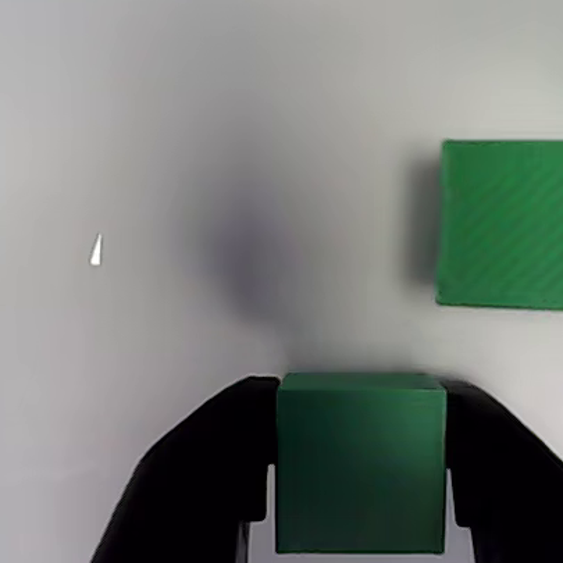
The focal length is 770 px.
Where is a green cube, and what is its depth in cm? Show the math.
Position in the image: (530, 210)
Opposite edges: (524, 308), (531, 142)
Size in pixels = √((531 - 524)² + (308 - 142)²) = 166 px
Actual size ≈ 2.1 cm
Distance from the camera = focal length × actual size / size in pixels = 770 × 2.1 / 166 = 9.7 cm
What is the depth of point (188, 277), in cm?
11.9
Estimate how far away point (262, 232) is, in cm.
11.5
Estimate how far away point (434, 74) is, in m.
0.106
